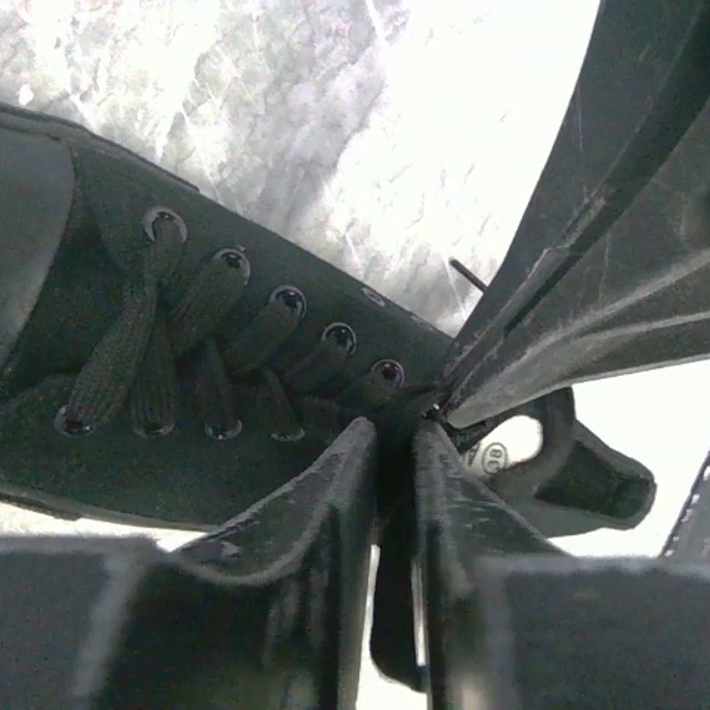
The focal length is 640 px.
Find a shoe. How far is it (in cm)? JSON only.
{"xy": [82, 348], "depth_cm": 13.6}
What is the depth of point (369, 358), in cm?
16.8
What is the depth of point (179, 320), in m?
0.14
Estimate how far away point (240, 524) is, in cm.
8.8
